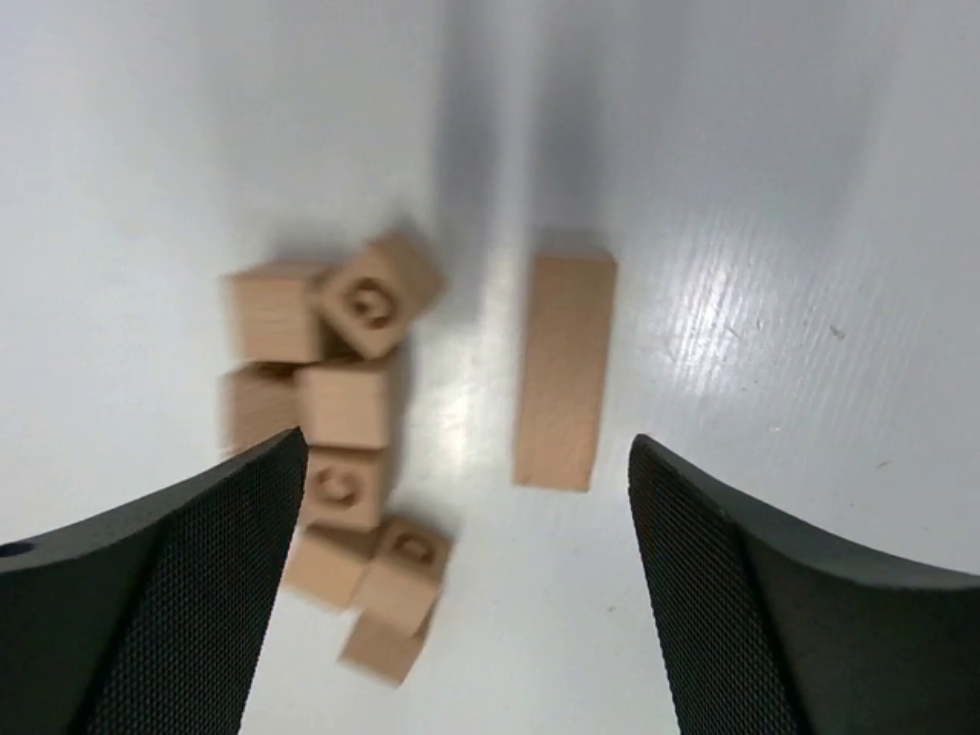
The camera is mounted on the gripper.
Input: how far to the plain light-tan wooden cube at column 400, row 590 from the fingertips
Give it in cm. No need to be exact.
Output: approximately 12 centimetres
